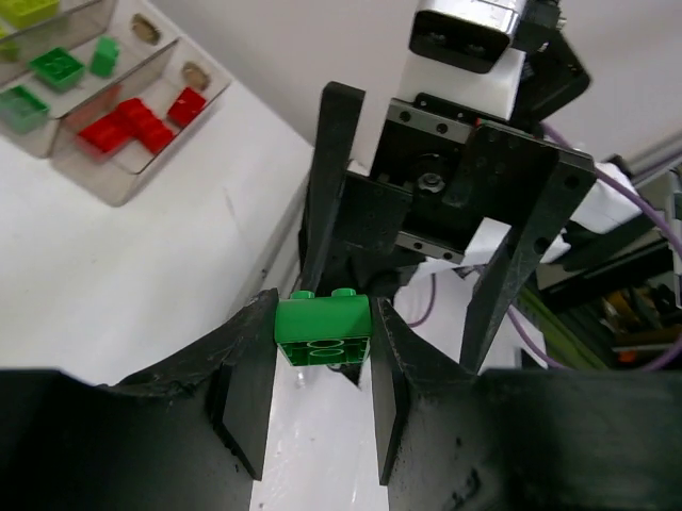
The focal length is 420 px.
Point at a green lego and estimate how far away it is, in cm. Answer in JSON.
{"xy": [104, 55], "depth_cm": 46.9}
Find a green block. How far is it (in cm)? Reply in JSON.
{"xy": [323, 330], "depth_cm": 13.4}
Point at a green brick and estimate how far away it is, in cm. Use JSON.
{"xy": [25, 112], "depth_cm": 38.8}
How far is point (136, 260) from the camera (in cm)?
41.9
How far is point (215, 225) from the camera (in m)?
0.504
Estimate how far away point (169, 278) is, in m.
0.433
